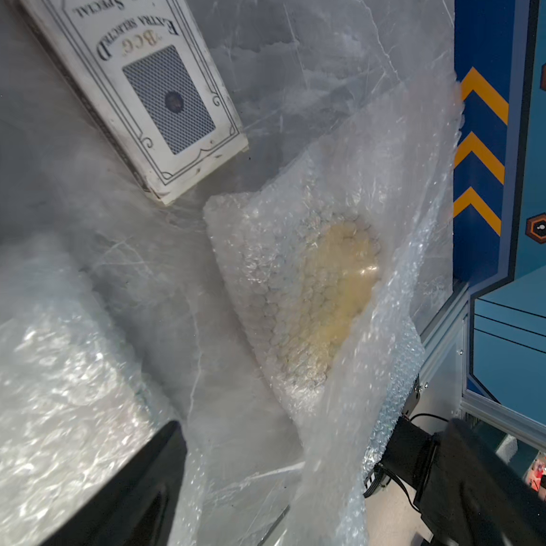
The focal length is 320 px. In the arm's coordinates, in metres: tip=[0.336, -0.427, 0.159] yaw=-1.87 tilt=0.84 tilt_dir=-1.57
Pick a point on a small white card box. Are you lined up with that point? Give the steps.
Small white card box: pixel (133, 77)
Where the gripper would land if lowered vertically: (147, 309)
Error right in the picture ≈ 0.000 m
Error up in the picture ≈ 0.112 m
Picture right, in the arm's axes = (cos(yaw), sin(yaw)) = (cos(-1.87), sin(-1.87)) = (-0.295, -0.956)
Picture up, in the arm's axes = (-sin(yaw), cos(yaw)) = (0.956, -0.295)
Move = error right · picture right + error up · picture up = 0.000 · (-0.295, -0.956) + 0.112 · (0.956, -0.295) = (0.107, -0.033) m
Goal = tip + move = (0.336, -0.427) + (0.107, -0.033) = (0.443, -0.460) m
Distance to move = √(0.107² + (-0.033)²) = 0.112 m
Lined up (within 0.02 m)? 0.112 ≥ 0.02, so no
